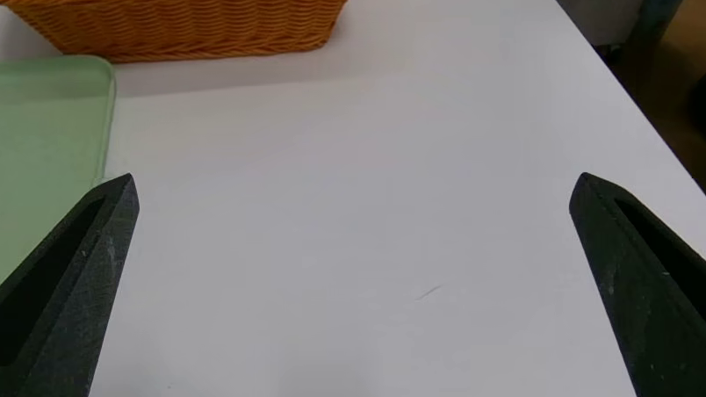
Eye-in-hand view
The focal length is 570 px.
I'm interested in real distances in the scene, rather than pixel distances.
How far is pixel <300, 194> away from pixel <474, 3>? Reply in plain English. The estimated distance from pixel <474, 3> to pixel <300, 194> is 0.291 m.
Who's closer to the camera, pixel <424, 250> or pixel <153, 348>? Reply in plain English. Of pixel <424, 250> and pixel <153, 348>, the camera is closer to pixel <153, 348>.
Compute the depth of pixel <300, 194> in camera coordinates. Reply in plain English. Along the camera's viewing axis, pixel <300, 194> is 0.381 m out.
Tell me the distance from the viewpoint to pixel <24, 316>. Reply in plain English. The estimated depth of pixel <24, 316> from the camera is 0.079 m.
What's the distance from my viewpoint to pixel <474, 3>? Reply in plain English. Pixel <474, 3> lies at roughly 0.553 m from the camera.
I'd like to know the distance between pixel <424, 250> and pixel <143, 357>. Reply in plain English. Between pixel <424, 250> and pixel <143, 357>, the distance is 0.176 m.
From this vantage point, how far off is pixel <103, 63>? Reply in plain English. Relative to the camera, pixel <103, 63> sits at a depth of 0.443 m.
